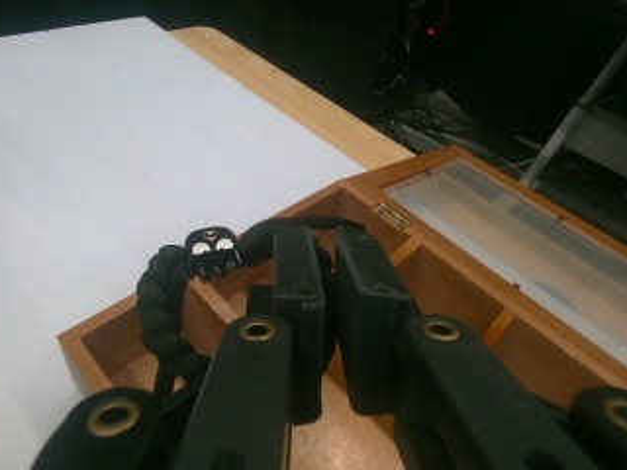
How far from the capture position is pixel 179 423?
6.1cm

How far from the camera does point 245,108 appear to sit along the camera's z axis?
42.6 cm

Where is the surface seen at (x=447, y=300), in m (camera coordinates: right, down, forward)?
(0.079, 0.039, 0.263)

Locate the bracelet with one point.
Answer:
[159,294]

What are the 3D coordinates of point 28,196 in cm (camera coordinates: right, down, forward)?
(-20.0, -2.7, 28.1)

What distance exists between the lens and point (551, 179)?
182.1 cm

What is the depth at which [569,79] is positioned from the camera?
1.52 meters

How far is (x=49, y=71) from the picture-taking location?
0.40 meters

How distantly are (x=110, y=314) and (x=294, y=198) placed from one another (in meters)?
0.19

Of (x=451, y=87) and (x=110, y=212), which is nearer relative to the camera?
(x=110, y=212)

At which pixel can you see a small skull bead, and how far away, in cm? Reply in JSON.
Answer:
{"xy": [210, 251], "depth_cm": 9.2}

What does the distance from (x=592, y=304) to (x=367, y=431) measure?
0.18m

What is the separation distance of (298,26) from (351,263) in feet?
5.38

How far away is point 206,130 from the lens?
387 millimetres

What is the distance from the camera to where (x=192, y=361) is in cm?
7.9

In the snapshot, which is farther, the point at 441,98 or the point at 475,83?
the point at 441,98

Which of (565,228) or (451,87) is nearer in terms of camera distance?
(565,228)

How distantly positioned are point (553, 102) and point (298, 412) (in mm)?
1810

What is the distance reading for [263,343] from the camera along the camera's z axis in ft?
0.21
